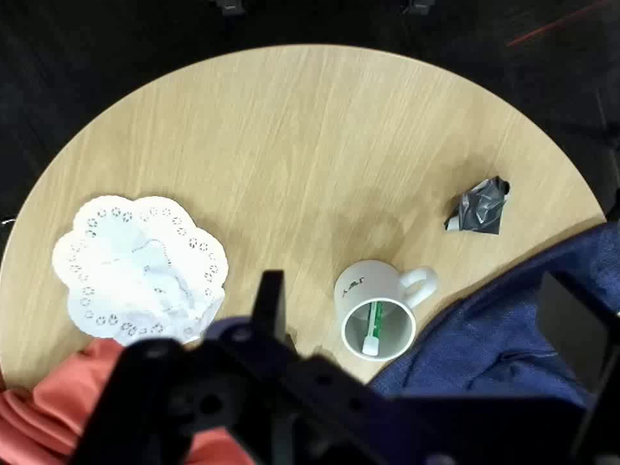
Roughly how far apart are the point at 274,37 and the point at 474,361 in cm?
98.4

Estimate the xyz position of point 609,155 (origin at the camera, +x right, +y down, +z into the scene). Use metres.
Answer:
(0.884, -0.226, 1.377)

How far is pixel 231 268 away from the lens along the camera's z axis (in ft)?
2.10

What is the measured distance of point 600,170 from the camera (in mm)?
1391

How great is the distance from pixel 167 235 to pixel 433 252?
35.2cm

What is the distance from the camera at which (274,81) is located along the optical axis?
55.9 centimetres

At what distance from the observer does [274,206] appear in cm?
61.0

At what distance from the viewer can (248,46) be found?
4.194 ft

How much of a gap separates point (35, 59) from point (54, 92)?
92 millimetres

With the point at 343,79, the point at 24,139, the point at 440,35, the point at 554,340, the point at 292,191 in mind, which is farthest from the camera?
the point at 24,139

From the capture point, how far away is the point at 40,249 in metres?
0.64

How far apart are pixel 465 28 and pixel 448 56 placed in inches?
3.24

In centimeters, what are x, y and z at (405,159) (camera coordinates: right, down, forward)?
(12.0, -9.1, 58.8)

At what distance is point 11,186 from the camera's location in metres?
1.42

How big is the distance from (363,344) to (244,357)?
484 millimetres

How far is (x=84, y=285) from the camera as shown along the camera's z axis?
0.64 metres

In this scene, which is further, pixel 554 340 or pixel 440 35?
pixel 440 35

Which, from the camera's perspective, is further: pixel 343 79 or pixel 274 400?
pixel 343 79

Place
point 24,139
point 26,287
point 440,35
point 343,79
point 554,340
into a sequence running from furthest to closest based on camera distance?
point 24,139
point 440,35
point 26,287
point 343,79
point 554,340

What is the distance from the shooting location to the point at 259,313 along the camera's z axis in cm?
12.9

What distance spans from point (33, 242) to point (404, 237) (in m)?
0.49

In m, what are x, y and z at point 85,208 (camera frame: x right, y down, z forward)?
(-0.285, -0.031, 0.610)

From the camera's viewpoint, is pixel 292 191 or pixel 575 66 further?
pixel 575 66
